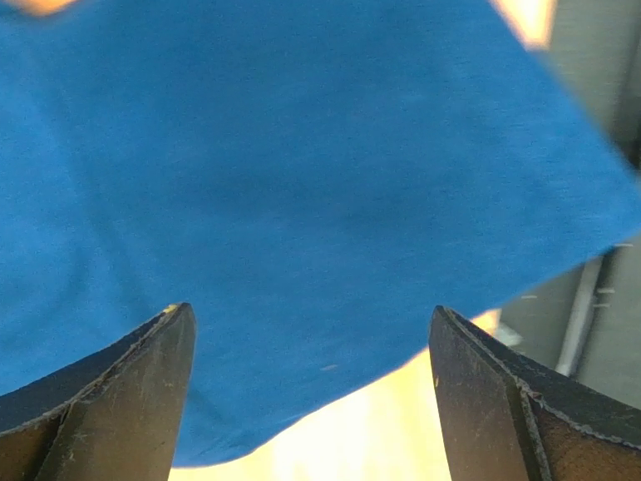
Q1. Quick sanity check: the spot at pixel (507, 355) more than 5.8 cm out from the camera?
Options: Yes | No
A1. Yes

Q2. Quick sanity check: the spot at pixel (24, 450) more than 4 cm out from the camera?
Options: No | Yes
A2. Yes

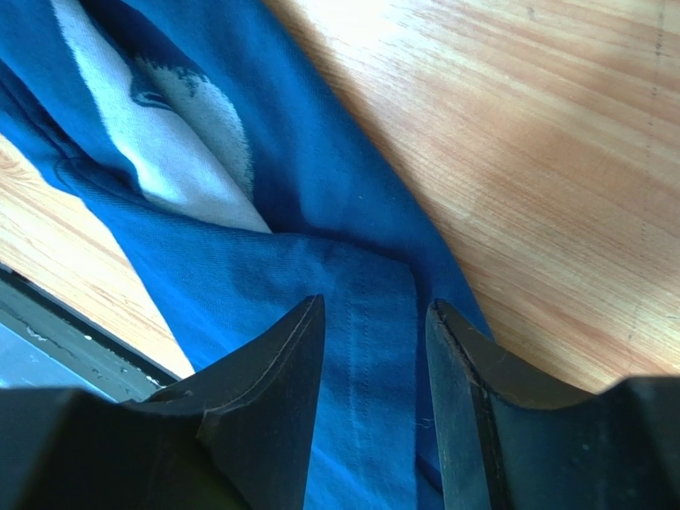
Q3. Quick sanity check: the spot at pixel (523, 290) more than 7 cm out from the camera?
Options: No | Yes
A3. Yes

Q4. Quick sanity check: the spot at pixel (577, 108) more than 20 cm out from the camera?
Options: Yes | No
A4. No

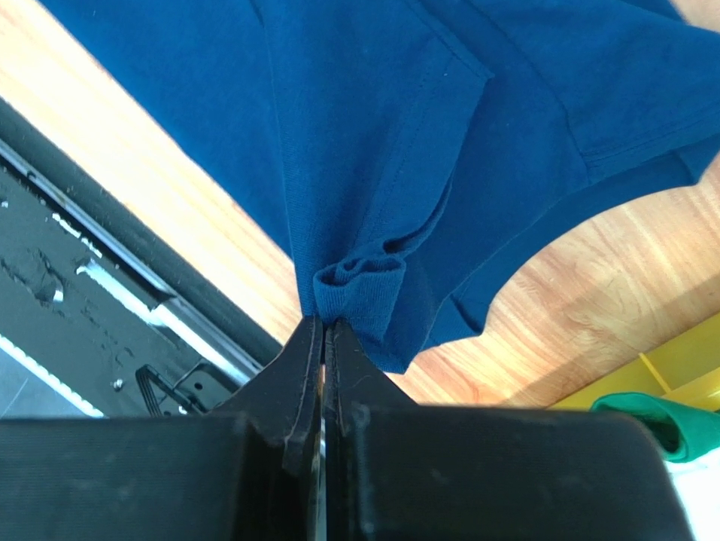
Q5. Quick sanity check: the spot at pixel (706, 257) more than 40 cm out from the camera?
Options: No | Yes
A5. No

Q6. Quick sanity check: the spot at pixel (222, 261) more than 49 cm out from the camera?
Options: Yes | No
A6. No

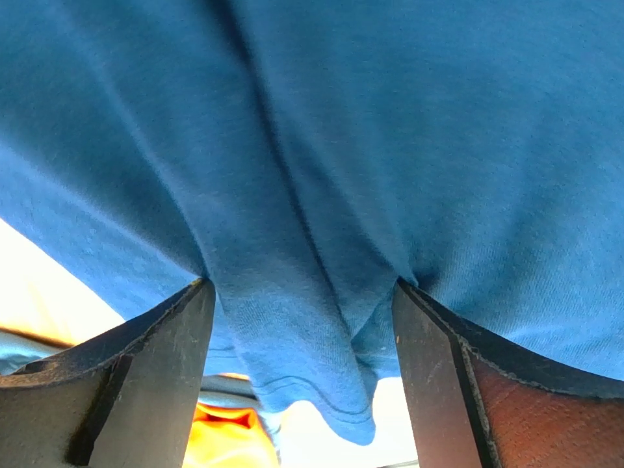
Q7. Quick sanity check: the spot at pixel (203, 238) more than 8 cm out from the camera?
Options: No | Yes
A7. Yes

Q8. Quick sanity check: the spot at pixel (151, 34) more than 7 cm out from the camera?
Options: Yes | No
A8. Yes

